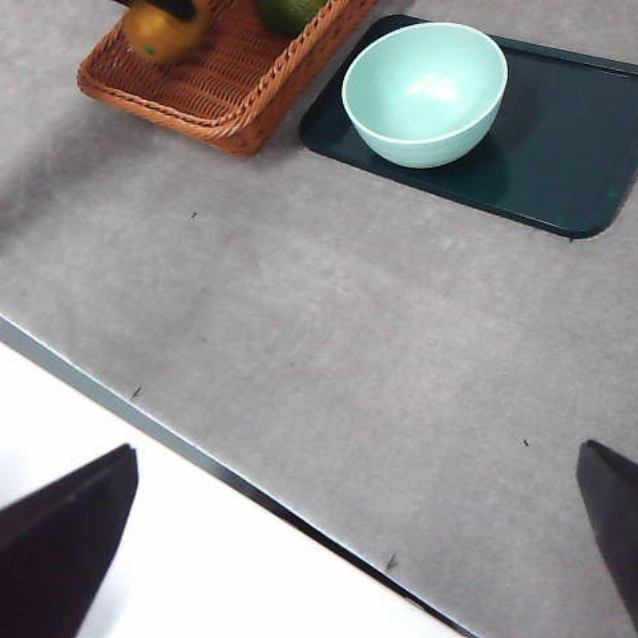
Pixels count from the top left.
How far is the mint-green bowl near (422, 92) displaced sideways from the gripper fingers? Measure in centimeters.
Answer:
That's 5.3 centimeters right.
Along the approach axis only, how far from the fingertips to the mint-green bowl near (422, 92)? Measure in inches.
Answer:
Looks like 16.6 inches.
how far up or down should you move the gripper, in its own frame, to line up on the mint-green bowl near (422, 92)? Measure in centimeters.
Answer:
You'd move 6.6 centimeters up.
